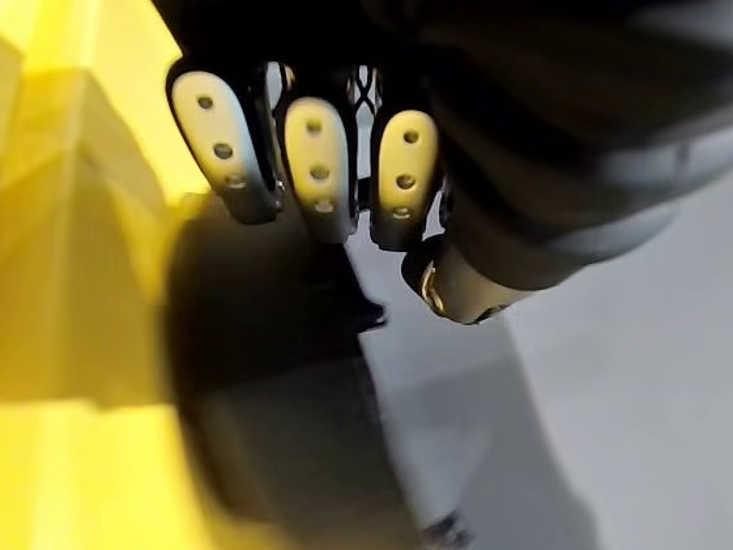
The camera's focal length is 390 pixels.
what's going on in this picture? a dark robotic hand with pale finger pads reaches over a blurry dark object, with bright yellow on the left and a grey surface on the right.
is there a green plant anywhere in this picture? no, there isn't one
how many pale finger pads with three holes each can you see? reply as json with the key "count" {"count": 3}
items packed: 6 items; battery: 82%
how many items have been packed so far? 6 items have been packed so far.
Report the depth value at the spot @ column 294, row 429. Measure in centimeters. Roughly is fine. ~13 centimetres
